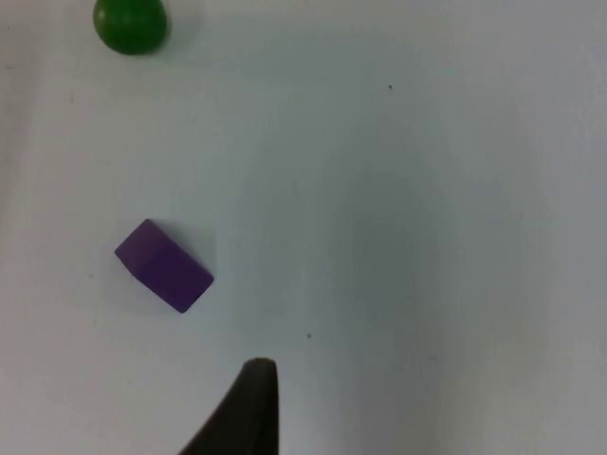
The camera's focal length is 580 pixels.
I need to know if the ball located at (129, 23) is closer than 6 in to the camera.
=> no
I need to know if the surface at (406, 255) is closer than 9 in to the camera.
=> no
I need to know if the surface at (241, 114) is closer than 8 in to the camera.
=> no
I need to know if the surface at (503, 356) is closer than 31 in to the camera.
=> yes
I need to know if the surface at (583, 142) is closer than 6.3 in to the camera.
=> no
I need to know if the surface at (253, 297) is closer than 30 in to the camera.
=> yes
